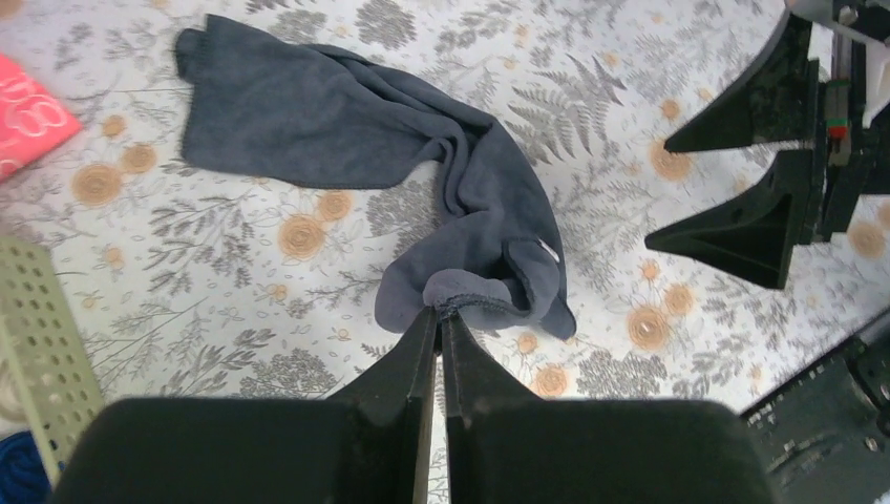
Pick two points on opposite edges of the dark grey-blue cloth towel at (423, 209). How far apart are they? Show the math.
Real span: about 42.7 cm
Endpoints: (206, 25), (571, 335)
Span in pixels = sqrt((571 - 206)^2 + (335 - 25)^2) = 479 px
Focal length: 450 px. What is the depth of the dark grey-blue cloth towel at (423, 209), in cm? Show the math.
Depth = focal length * real span / span in pixels = 450 * 42.7 / 479 = 40.1 cm
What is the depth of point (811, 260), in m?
0.448
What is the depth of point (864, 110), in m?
0.188
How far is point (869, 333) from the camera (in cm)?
43.9
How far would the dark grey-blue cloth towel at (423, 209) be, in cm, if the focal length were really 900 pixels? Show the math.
Depth = focal length * real span / span in pixels = 900 * 42.7 / 479 = 80.2 cm
